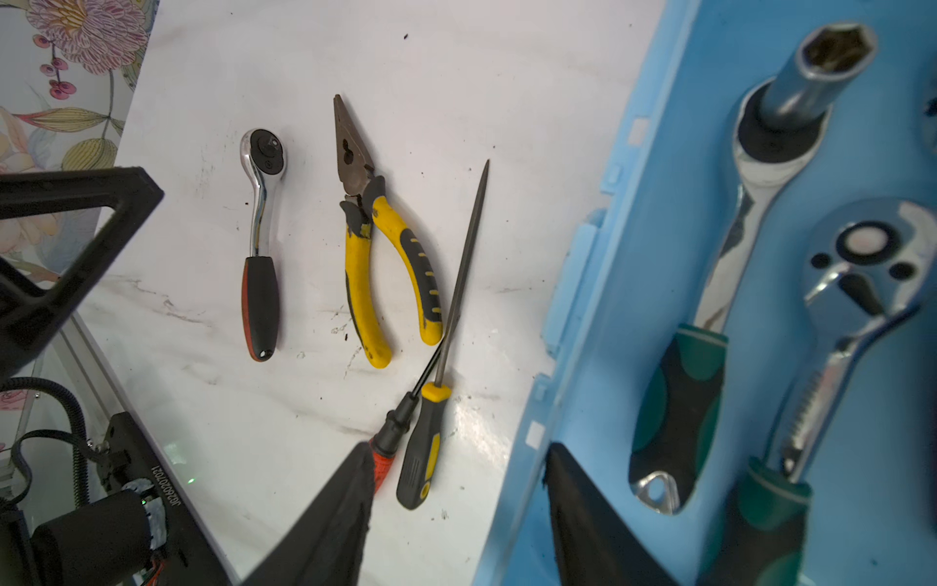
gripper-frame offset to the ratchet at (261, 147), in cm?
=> It's 12.8 centimetres left, 6.1 centimetres up and 17.5 centimetres forward in the gripper's frame.
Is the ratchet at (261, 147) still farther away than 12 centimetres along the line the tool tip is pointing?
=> Yes
